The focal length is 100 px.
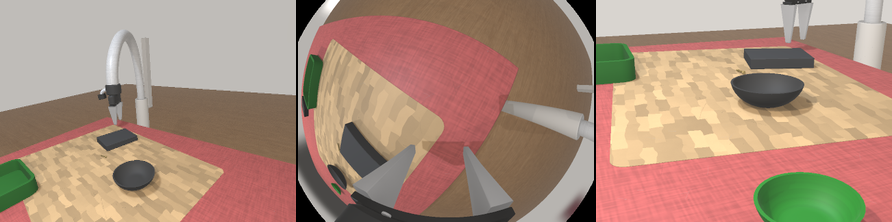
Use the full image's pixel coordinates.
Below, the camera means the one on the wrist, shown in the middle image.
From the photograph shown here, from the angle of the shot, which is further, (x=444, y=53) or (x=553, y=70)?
(x=553, y=70)

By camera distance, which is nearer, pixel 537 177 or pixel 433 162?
pixel 433 162

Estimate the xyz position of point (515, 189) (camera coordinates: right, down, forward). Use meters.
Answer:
(1.092, 1.239, 0.998)

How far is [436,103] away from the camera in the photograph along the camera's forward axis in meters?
0.124

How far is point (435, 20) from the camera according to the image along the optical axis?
68.9cm

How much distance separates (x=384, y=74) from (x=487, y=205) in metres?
0.167

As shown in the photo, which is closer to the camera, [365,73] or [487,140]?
[365,73]

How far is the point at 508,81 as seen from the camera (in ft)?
0.384

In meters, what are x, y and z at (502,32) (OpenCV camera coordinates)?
(0.555, -0.779, 0.690)

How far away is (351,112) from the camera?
0.421 feet

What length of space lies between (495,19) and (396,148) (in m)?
1.292

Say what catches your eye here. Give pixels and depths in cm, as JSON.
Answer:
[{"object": "box", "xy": [359, 151], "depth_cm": 11.7}]

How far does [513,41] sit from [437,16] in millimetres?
790

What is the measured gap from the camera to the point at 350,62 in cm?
11.3

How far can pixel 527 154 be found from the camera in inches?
35.02

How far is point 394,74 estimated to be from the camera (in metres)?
0.119

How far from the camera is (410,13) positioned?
2.192 ft

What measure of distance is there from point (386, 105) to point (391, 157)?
8.7 centimetres
